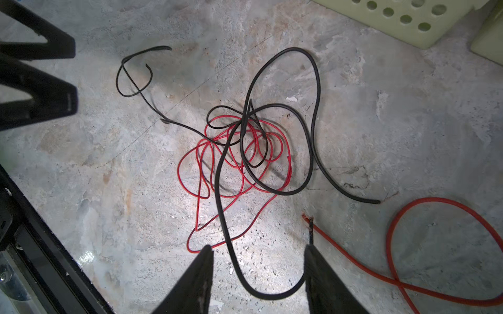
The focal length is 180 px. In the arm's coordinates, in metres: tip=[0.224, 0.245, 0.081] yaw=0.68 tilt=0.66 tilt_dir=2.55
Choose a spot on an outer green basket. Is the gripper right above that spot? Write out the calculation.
Outer green basket: pixel (416, 21)
Where the gripper would land: (274, 224)
Gap right in the picture ≈ 0.119 m
Gap up in the picture ≈ 0.155 m
Picture right, in the arm's axes = (cos(yaw), sin(yaw)) = (cos(0.68), sin(0.68)) = (0.778, 0.629)
Picture up, in the arm's axes = (-sin(yaw), cos(yaw)) = (-0.629, 0.778)
Move = gap right × picture right + gap up × picture up = 0.119 × (0.778, 0.629) + 0.155 × (-0.629, 0.778) = (-0.005, 0.195) m
New position = tip + move = (0.224, 0.245) + (-0.005, 0.195) = (0.219, 0.440) m
Length of the move = √((-0.005)² + 0.195²) = 0.195 m
Lined up (within 0.02 m)? 0.195 ≥ 0.02, so no
